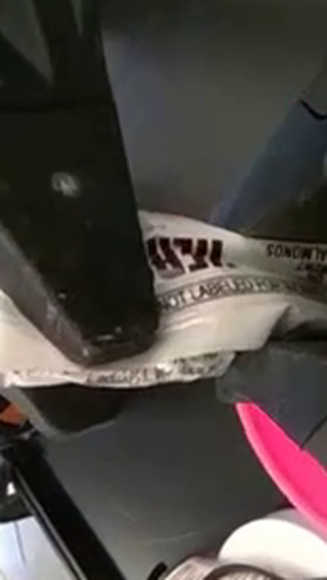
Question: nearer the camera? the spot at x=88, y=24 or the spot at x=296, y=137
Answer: the spot at x=296, y=137

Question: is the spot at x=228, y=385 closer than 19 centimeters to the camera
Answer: yes

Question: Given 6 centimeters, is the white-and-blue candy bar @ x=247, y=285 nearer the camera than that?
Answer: no

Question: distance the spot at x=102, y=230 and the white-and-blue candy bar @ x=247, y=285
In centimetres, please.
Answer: 2.0 centimeters

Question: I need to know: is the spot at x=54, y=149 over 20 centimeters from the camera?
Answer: no

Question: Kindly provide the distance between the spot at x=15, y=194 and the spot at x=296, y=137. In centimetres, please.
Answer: 3.4 centimeters

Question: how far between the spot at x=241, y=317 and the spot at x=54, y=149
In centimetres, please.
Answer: 3.3 centimeters

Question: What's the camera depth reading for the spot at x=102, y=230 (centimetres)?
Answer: 9.0 centimeters

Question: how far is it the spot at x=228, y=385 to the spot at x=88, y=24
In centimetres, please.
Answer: 5.7 centimeters

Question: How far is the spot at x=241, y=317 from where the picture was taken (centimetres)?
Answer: 9.0 centimeters

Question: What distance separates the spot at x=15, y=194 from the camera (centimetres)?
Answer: 8.7 centimeters

